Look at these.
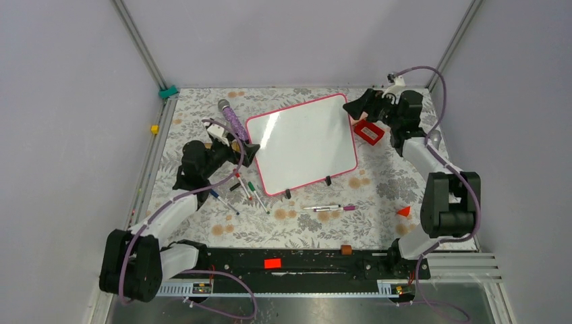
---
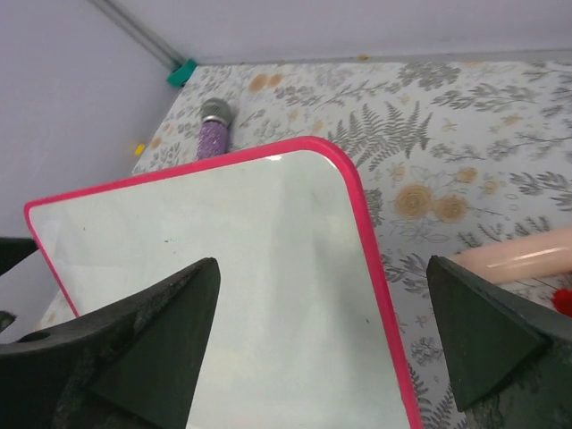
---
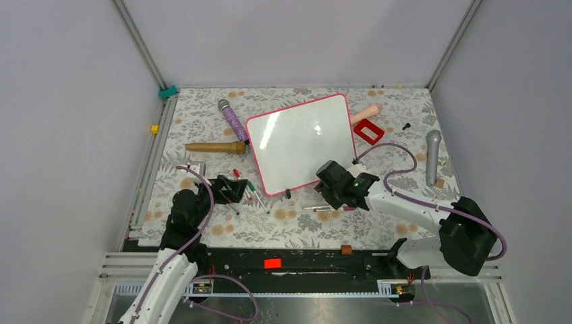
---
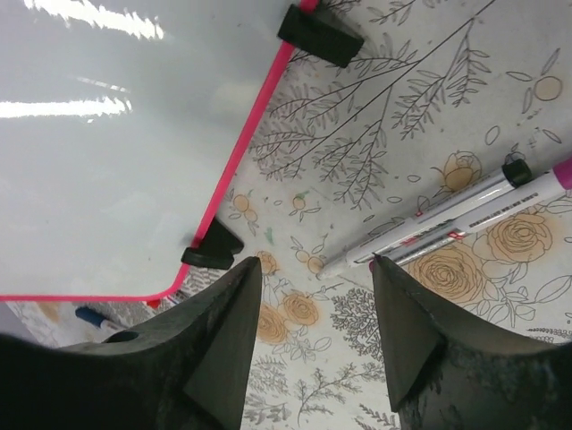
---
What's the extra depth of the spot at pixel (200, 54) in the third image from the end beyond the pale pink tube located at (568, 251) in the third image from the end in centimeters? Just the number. 54.4
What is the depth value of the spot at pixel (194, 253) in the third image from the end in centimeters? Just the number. 25.9
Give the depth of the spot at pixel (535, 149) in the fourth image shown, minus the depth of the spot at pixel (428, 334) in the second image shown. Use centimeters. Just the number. -17.5
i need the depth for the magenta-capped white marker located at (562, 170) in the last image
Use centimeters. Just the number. 13.9
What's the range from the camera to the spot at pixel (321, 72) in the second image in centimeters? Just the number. 57.2
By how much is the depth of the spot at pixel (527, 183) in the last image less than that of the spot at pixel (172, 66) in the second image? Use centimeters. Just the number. 74.1
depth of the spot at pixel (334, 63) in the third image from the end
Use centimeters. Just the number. 56.4
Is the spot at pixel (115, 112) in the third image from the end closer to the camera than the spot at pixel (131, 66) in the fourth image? no
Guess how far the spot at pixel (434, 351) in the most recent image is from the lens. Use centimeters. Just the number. 7.0
